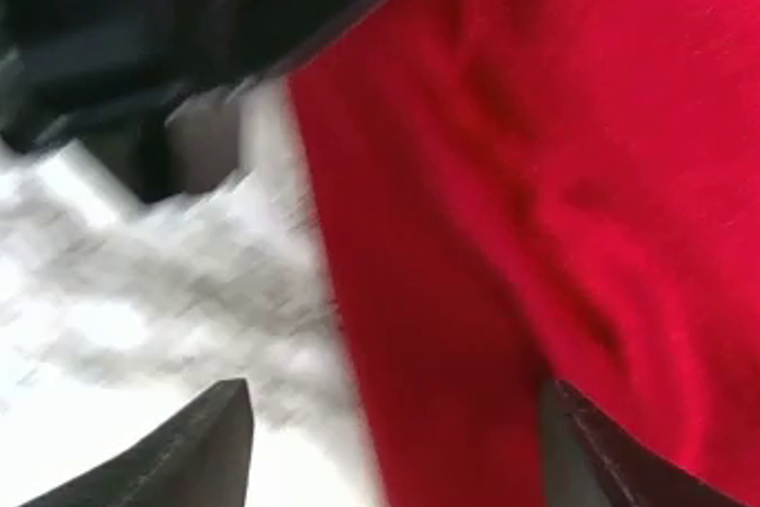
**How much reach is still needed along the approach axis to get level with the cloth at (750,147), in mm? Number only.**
47

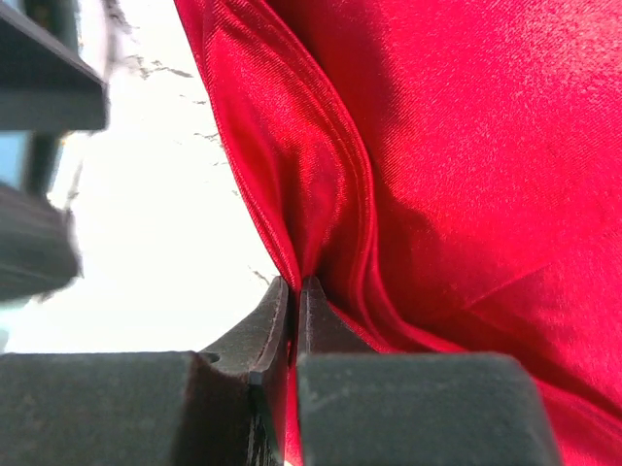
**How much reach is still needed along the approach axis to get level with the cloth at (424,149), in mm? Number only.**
12

